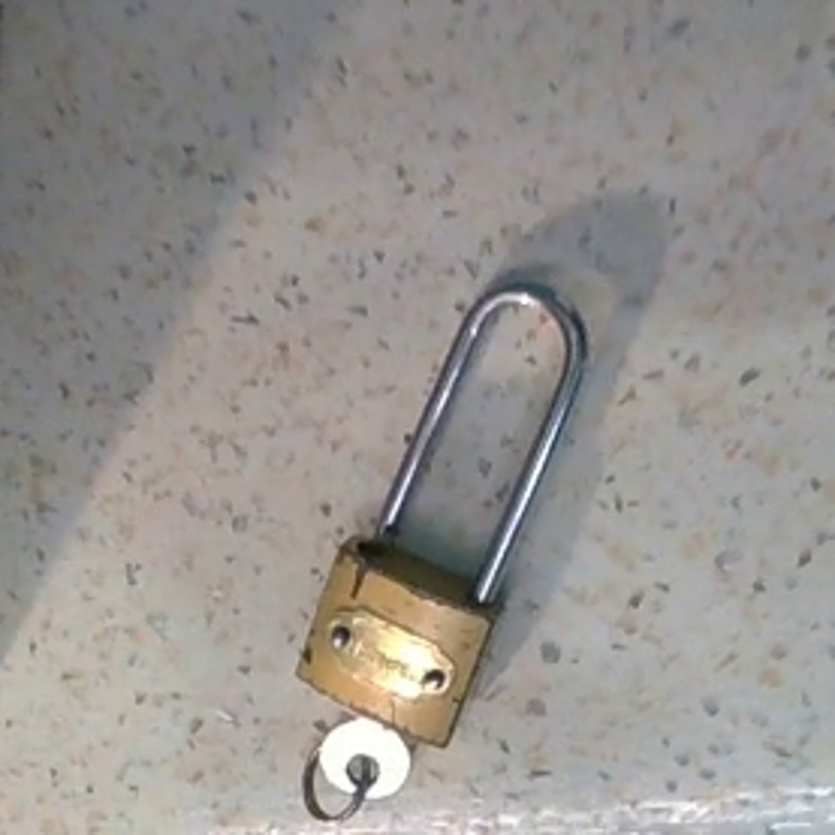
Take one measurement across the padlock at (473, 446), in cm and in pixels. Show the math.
Physical size ≈ 8.0 cm
Endpoints: (365, 717), (539, 283)
Size in the image = sqrt((539 - 365)^2 + (717 - 283)^2) = 468 px
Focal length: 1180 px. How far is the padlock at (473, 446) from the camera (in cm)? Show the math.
Depth = focal length * physical size / size in the image = 1180 * 8.0 / 468 = 20.2 cm
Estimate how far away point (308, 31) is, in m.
0.216
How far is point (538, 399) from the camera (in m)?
0.205
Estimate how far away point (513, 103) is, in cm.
20.6
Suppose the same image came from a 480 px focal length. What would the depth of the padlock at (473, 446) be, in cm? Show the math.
Depth = focal length * physical size / size in the image = 480 * 8.0 / 468 = 8.2 cm
